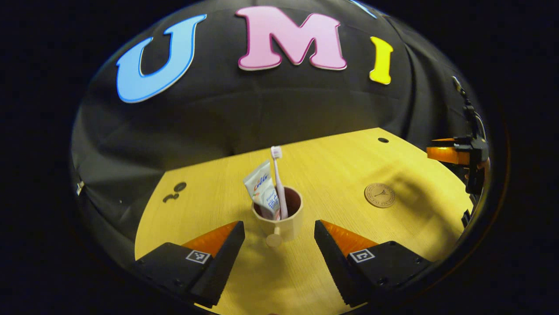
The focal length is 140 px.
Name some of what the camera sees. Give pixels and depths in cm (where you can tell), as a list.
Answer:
- coaster (379, 195): 27.3 cm
- table (332, 175): 36.7 cm
- toothpaste (263, 189): 17.6 cm
- toothbrush (277, 180)

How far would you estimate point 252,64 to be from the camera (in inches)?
11.51

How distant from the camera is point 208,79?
0.942 feet

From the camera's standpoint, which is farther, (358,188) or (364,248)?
(358,188)

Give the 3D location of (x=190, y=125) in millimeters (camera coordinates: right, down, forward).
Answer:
(-274, -115, 359)

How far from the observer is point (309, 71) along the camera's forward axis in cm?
34.7

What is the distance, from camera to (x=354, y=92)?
0.44 metres

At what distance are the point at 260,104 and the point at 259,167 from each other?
299 millimetres

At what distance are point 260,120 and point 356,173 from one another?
0.35 metres

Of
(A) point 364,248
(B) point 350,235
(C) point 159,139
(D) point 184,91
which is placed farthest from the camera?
(C) point 159,139

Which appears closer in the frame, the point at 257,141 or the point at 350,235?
the point at 350,235

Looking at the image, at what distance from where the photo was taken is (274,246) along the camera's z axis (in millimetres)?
139

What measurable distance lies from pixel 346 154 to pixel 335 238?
0.42 m

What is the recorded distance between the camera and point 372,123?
0.58 meters

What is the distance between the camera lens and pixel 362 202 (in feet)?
0.88

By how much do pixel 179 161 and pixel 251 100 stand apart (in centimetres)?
36.0

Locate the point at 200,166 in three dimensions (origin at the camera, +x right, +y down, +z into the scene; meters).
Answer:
(-0.299, 0.039, 0.473)

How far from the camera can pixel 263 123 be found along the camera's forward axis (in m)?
0.45
